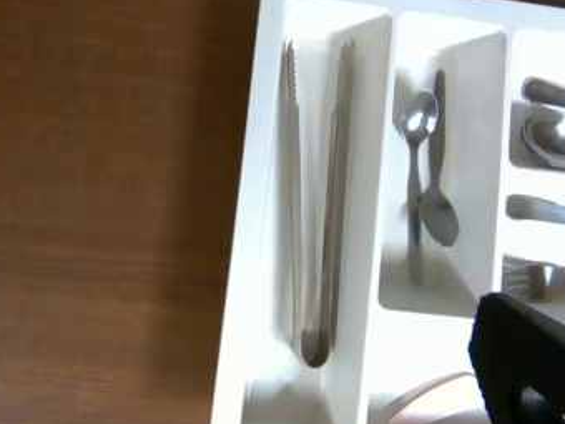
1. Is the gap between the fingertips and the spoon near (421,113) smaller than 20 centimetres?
Nope
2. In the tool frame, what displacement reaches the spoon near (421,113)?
14.9 centimetres right, 9.2 centimetres down and 29.9 centimetres forward
